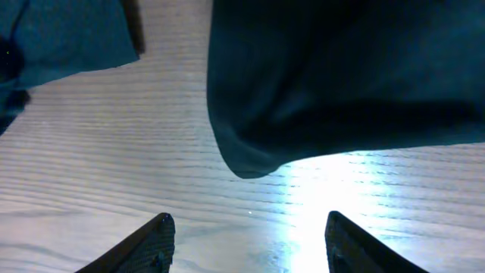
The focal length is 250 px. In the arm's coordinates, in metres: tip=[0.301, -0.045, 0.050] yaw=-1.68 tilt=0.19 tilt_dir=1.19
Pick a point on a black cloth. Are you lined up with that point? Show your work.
Black cloth: at (345, 75)
Where the gripper would land: (259, 160)
Gap right in the picture ~ 0.041 m
Gap up in the picture ~ 0.050 m
Picture right, in the arm's axes = (cos(yaw), sin(yaw)) = (cos(-1.68), sin(-1.68)) = (-0.109, -0.994)
Picture up, in the arm's axes = (-sin(yaw), cos(yaw)) = (0.994, -0.109)
Move = gap right * picture right + gap up * picture up = 0.041 * (-0.109, -0.994) + 0.050 * (0.994, -0.109) = (0.045, -0.046) m
Goal = tip + move = (0.301, -0.045) + (0.045, -0.046) = (0.346, -0.091) m
Length of the move = sqrt(0.045**2 + (-0.046)**2) = 0.064 m
Lined up (within 0.02 m)? 0.064 >= 0.02, so no
